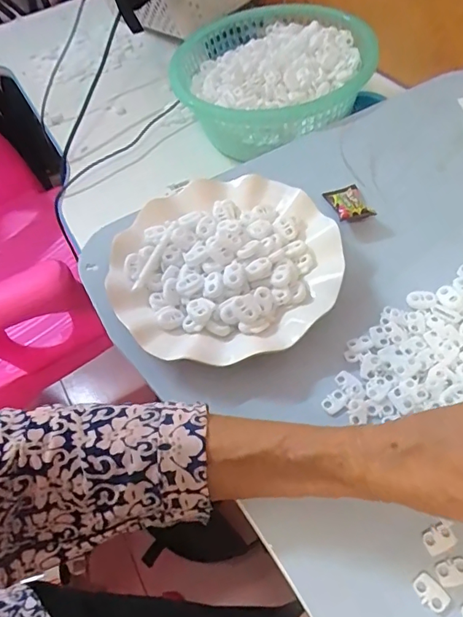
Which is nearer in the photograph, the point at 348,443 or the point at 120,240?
the point at 348,443

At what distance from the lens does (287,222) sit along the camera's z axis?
1.308 ft

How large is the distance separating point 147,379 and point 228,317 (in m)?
0.081

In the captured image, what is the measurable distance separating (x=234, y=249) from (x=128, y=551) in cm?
96.6

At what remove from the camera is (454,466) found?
216 millimetres

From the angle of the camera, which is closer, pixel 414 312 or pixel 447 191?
pixel 414 312

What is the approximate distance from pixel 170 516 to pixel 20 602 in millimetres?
211

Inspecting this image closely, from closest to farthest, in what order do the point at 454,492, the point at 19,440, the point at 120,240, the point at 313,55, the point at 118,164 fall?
the point at 454,492 < the point at 19,440 < the point at 120,240 < the point at 313,55 < the point at 118,164

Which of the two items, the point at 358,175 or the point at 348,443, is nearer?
the point at 348,443

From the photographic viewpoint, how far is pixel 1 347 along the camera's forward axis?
2.110ft

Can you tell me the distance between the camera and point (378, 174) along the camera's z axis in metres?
0.452

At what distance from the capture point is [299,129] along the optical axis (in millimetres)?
535

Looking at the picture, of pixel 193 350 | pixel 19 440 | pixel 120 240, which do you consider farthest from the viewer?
pixel 120 240

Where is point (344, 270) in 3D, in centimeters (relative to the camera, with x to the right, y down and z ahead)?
(8.6, -2.9, 36.3)

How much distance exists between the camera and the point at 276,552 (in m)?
0.274

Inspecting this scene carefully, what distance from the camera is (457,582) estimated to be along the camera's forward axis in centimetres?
25.3

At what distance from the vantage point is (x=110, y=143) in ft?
2.262

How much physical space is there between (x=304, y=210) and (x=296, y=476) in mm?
231

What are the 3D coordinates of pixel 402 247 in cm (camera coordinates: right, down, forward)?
(14.6, -5.2, 40.7)

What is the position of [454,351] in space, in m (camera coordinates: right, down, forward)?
(0.156, 0.030, 0.329)

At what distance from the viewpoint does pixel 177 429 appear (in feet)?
0.898

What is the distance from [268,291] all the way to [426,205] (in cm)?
18.1

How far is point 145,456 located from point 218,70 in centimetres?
51.4
